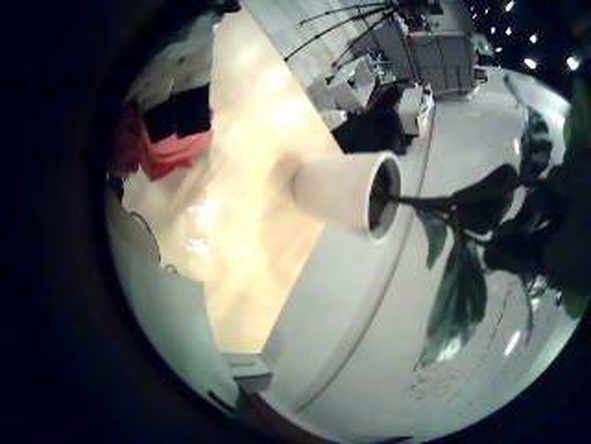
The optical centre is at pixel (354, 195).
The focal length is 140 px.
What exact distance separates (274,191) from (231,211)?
4.00 inches

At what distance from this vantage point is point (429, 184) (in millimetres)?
845

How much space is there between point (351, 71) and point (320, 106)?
41.9 cm

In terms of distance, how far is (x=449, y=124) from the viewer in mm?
1054

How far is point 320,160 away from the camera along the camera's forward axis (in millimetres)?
312

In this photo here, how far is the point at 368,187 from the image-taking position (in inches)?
8.21

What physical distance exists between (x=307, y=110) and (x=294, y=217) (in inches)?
11.05

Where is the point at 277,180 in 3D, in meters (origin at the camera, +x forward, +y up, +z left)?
(0.288, 0.034, 0.174)

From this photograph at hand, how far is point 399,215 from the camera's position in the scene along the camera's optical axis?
80.9cm

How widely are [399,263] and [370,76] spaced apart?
4.931 feet

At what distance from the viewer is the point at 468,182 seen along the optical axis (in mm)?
722

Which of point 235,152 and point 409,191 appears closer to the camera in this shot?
point 235,152

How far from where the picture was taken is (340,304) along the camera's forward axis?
25.58 inches

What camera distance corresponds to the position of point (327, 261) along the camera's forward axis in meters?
0.82

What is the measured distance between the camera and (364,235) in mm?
233

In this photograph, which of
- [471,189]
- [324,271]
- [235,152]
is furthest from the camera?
[324,271]

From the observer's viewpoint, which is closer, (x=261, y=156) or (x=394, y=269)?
(x=261, y=156)

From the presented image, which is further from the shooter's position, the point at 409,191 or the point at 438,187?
the point at 409,191

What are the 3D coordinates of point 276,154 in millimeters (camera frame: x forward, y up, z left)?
(274, 91, 174)

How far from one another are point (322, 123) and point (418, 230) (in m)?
0.70

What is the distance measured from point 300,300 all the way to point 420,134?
4.588 ft

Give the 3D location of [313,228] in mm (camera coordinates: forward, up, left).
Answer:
(392, -97, 122)

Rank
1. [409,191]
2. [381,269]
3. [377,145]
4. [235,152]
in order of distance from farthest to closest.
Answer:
[377,145] > [409,191] > [381,269] > [235,152]
